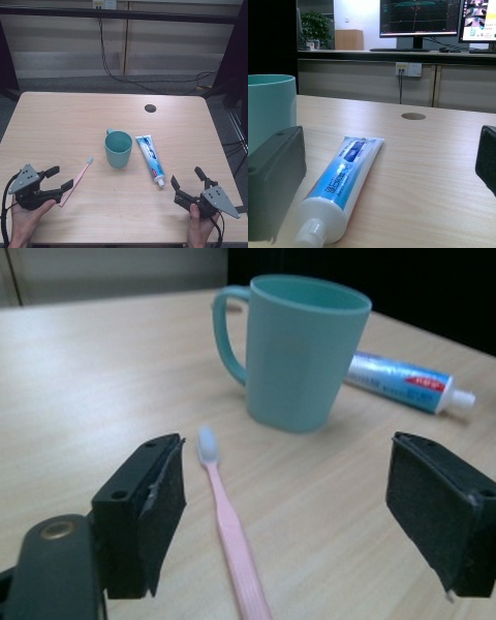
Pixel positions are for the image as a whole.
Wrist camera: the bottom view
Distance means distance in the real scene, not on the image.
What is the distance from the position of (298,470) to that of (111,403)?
15.7 centimetres

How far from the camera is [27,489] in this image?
198mm

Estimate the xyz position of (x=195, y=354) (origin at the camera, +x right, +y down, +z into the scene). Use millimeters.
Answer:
(-56, -86, 373)

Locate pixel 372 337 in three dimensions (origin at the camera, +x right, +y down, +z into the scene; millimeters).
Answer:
(184, -142, 500)

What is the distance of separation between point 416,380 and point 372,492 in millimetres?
147

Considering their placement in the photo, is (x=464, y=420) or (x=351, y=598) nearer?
(x=351, y=598)

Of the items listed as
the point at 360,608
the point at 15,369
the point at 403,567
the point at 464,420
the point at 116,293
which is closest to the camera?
the point at 360,608

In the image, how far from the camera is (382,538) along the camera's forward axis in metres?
0.201

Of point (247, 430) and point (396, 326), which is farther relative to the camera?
point (396, 326)

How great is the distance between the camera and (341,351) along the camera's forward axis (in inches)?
9.22

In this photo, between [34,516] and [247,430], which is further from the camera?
[247,430]

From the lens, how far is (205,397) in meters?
0.305

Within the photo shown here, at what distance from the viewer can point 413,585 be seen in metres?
0.178

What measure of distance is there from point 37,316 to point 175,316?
0.161m

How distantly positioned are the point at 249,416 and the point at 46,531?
0.755ft

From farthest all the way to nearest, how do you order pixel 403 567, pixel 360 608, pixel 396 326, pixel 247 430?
pixel 396 326, pixel 247 430, pixel 403 567, pixel 360 608

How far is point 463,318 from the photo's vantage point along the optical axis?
864 mm

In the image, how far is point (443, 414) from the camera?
334 mm

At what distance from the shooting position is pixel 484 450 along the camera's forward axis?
0.960 ft

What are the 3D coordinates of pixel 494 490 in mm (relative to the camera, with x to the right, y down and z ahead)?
(49, 11, 67)

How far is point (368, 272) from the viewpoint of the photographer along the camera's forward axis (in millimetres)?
1025

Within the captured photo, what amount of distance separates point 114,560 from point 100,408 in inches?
8.87

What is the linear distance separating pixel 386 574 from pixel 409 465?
4.70 inches
